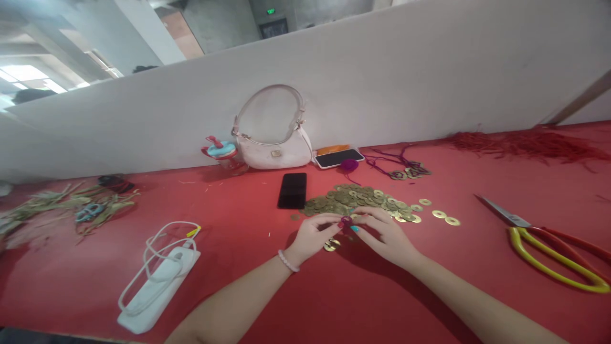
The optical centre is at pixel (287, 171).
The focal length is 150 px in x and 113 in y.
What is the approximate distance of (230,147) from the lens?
0.48 metres

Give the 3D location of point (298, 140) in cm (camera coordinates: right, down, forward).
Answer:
(3.4, -12.0, 44.3)

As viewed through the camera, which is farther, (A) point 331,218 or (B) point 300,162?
(B) point 300,162

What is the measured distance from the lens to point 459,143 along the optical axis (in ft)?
1.55

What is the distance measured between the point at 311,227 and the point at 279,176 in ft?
0.88

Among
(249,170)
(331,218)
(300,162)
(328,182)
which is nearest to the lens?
(331,218)

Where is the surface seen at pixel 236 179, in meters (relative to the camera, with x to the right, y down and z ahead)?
(-0.188, 0.045, 0.554)

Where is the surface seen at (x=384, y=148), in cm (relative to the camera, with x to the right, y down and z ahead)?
(34.4, -10.3, 52.7)

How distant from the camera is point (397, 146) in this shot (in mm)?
524

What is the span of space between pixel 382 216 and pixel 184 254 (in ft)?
1.39

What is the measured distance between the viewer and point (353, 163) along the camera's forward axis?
44.6cm

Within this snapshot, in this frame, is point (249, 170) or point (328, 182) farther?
point (249, 170)

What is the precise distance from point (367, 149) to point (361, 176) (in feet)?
0.56

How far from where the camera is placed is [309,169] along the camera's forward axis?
19.91 inches

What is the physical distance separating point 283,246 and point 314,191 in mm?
194

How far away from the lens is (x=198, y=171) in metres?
0.66

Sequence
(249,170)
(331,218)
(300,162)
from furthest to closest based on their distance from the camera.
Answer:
1. (249,170)
2. (300,162)
3. (331,218)

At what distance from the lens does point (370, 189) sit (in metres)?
0.40

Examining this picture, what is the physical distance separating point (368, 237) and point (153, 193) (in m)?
0.74

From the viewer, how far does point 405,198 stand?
1.203 ft

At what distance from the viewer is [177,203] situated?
1.682 ft

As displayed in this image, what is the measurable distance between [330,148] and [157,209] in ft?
2.18
